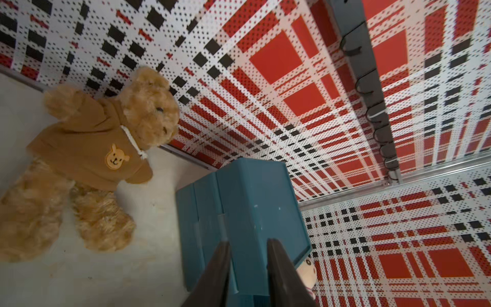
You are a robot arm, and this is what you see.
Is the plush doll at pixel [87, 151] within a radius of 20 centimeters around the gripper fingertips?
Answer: no
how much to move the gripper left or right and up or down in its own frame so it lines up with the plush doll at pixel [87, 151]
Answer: left 23.0 centimeters, then down 2.5 centimeters
